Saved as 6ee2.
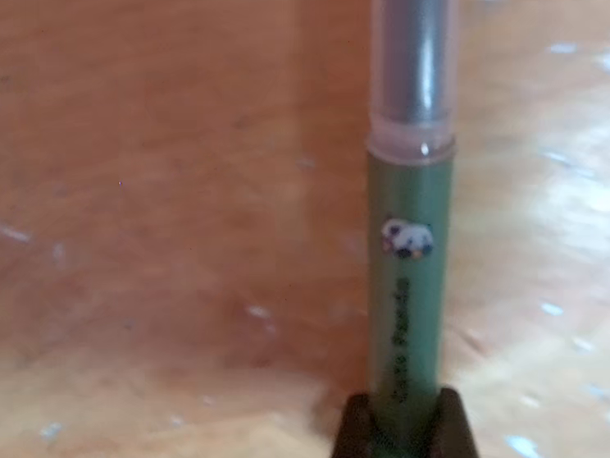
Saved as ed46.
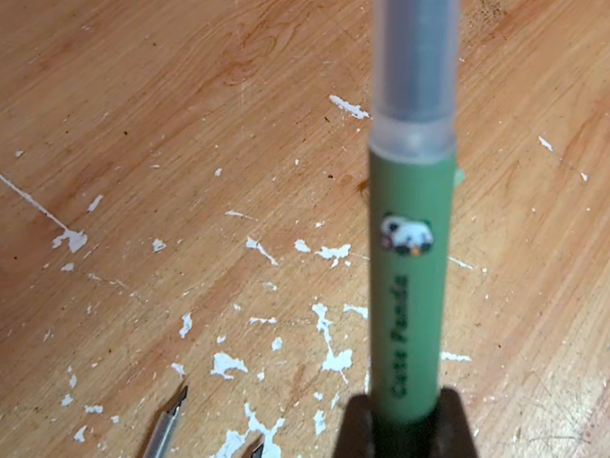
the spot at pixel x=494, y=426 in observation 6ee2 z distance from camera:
0.111 m
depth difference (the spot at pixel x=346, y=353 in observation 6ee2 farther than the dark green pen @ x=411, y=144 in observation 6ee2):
0.039 m
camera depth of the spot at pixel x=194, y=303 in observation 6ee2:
0.106 m
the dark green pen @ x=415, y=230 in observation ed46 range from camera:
0.072 m
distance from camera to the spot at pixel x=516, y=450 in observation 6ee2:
0.113 m
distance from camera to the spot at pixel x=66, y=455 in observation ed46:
0.318 m
